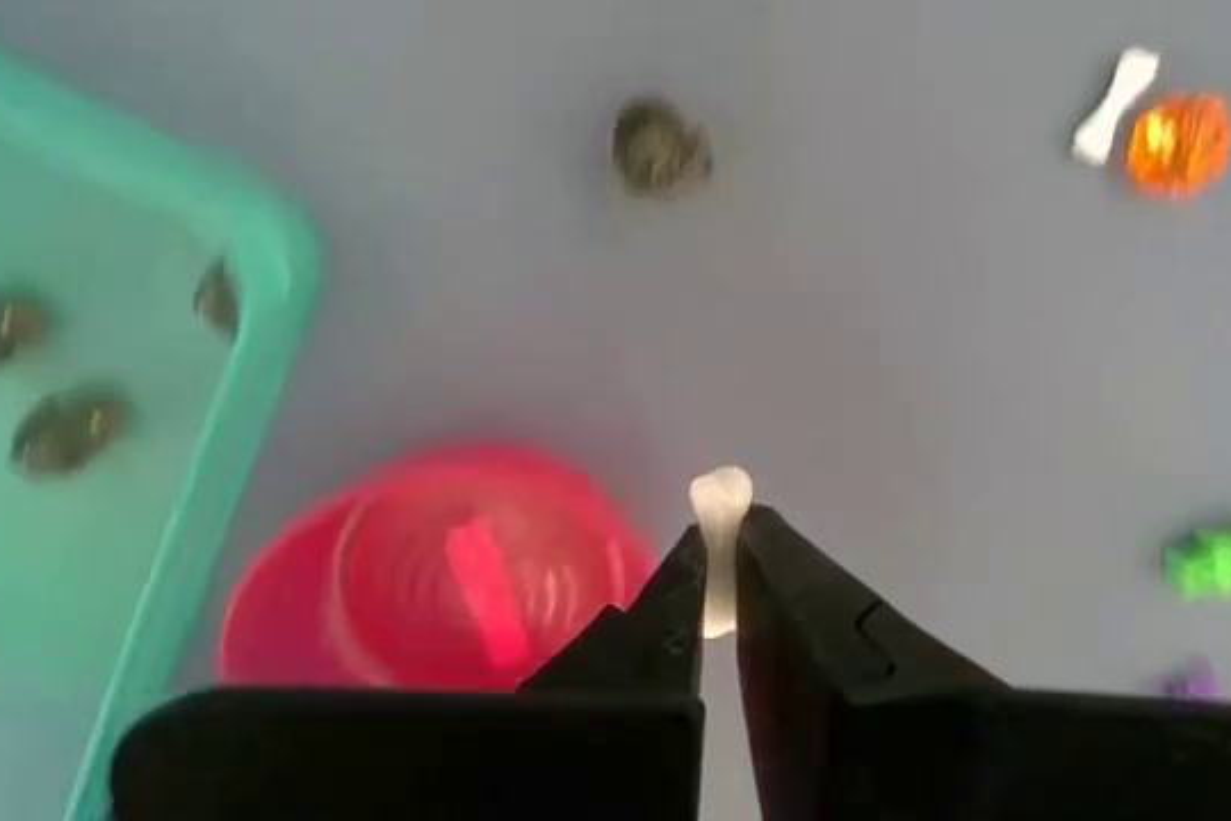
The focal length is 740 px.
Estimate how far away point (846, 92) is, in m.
0.184
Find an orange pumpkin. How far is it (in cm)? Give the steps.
Pixel: (1179, 151)
Edges: (1180, 96), (1180, 197)
Size in the image = 197 - 96 = 101 px
Actual size ≈ 2.5 cm
Distance from the camera = focal length · actual size / size in the image = 740 · 2.5 / 101 = 18.3 cm
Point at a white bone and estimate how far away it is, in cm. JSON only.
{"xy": [1138, 64], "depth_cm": 18.4}
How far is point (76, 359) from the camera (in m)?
0.193
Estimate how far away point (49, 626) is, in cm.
21.9
